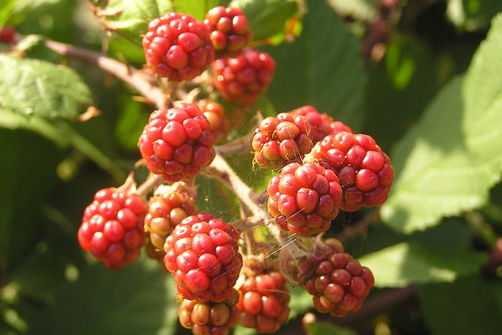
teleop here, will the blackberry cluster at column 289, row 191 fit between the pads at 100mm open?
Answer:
Yes
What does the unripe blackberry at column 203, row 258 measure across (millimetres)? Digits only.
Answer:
14
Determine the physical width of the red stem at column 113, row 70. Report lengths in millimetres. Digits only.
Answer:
3
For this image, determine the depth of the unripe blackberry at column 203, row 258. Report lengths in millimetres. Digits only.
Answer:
147
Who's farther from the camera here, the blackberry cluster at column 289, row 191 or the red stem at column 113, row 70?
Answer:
red stem
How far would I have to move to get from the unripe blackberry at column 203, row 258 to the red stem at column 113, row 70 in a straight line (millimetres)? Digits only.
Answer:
60
